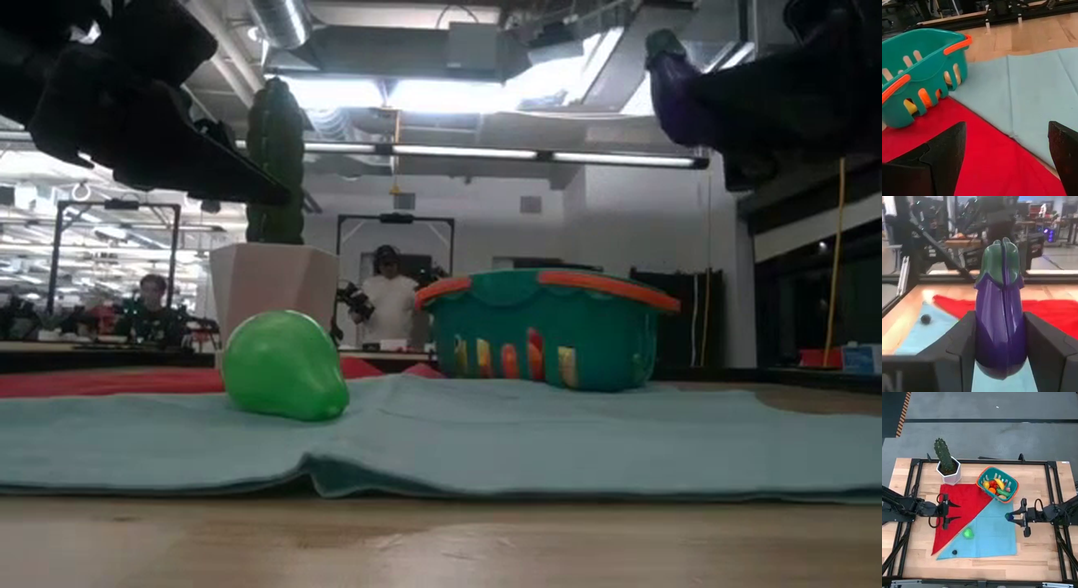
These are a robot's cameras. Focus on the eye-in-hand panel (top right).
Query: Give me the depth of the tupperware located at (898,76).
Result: Roughly 9.9 inches
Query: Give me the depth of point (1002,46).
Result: Roughly 18.4 inches
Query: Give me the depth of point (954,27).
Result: Roughly 24.8 inches
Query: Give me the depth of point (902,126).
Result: Roughly 11.9 inches
